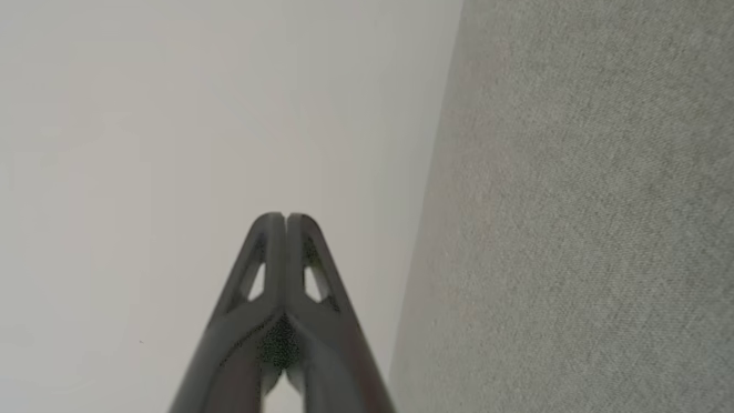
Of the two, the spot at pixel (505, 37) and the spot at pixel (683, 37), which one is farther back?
The spot at pixel (505, 37) is further away.
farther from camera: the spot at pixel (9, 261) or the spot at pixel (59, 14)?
It's the spot at pixel (9, 261).
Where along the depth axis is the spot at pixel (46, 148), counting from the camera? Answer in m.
0.549m from the camera.
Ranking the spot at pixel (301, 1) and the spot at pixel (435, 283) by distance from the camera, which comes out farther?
Probably the spot at pixel (301, 1).
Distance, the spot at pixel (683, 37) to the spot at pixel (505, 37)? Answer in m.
roughly 0.125m
